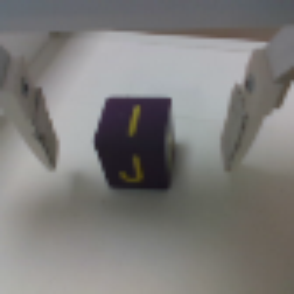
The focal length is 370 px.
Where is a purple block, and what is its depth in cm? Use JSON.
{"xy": [141, 138], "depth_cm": 15.6}
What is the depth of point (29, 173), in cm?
19.9
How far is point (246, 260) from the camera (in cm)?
15.3
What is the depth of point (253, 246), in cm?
15.6
